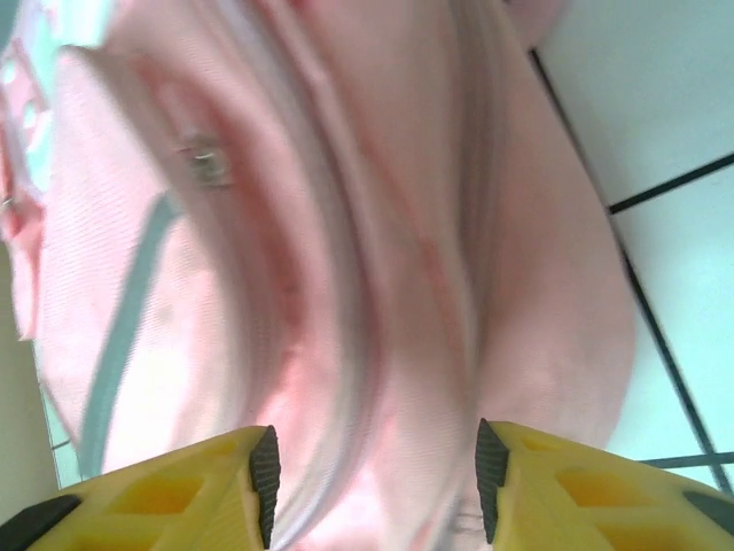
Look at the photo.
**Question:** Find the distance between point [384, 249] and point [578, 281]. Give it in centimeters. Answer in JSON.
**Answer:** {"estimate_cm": 9.2}

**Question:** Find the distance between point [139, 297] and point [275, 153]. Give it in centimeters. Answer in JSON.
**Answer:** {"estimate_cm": 6.5}

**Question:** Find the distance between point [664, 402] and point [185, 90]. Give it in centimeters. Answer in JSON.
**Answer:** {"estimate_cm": 20.3}

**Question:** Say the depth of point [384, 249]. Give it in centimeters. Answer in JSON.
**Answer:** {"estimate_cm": 12.3}

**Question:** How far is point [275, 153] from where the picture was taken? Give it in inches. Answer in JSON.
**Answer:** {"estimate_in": 4.8}

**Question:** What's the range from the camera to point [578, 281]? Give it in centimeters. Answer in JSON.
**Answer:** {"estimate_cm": 17.3}

